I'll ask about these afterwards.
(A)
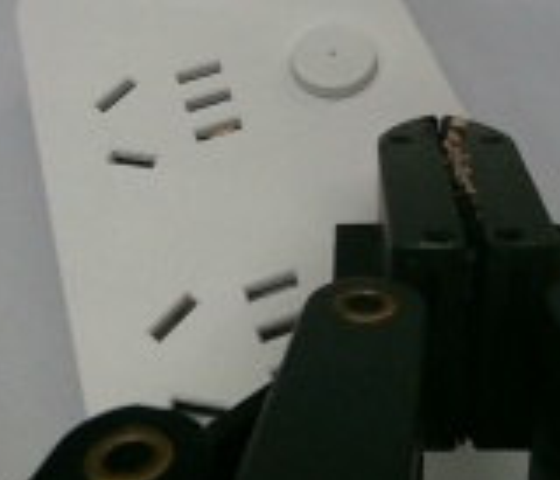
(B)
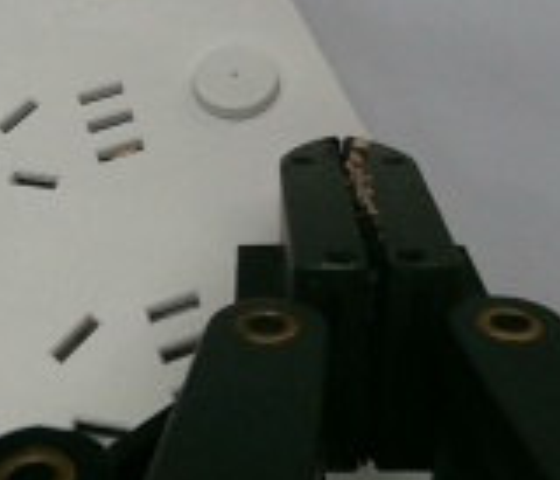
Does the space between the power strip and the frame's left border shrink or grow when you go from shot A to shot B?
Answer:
Shrink.
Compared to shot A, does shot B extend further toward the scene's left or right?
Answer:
Right.
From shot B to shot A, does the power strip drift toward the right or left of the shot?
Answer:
Right.
